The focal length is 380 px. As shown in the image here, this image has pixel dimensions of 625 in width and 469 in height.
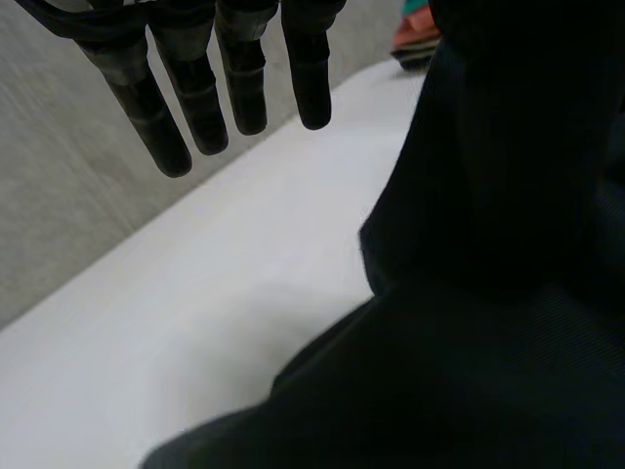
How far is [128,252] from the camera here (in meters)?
0.524

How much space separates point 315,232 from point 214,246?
0.129 m

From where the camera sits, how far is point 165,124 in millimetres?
131

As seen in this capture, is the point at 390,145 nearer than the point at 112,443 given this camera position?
No

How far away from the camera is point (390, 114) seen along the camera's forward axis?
1.719 ft

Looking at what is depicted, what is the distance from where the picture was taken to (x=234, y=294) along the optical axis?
0.312m

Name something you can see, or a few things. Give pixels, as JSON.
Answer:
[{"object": "garment", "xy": [487, 292]}]

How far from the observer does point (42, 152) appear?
503mm

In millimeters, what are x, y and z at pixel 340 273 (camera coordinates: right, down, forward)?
(19, 25, 277)

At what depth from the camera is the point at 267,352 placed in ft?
0.793

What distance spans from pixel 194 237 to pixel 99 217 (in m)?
0.202

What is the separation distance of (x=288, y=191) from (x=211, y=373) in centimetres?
24.8

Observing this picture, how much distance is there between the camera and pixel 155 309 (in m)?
0.350

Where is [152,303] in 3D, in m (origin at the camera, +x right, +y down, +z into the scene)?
(-0.152, 0.062, 0.361)

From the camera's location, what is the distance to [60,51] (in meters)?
0.507

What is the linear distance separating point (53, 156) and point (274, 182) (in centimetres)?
30.3

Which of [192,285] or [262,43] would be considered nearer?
[192,285]

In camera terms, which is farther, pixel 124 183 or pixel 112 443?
pixel 124 183
